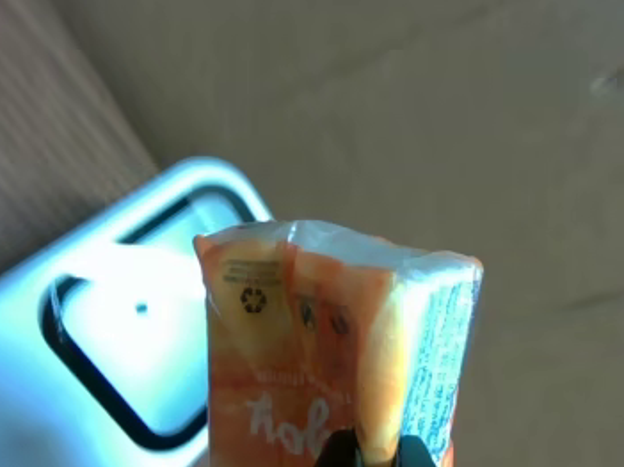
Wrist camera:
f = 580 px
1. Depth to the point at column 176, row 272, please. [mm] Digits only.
211
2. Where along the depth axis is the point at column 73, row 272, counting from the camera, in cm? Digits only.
19.0
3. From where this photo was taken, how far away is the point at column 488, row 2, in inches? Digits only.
8.9
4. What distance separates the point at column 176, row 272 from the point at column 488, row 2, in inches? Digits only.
6.3
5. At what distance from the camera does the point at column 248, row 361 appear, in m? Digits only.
0.102
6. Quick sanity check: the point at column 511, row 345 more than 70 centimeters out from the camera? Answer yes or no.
no
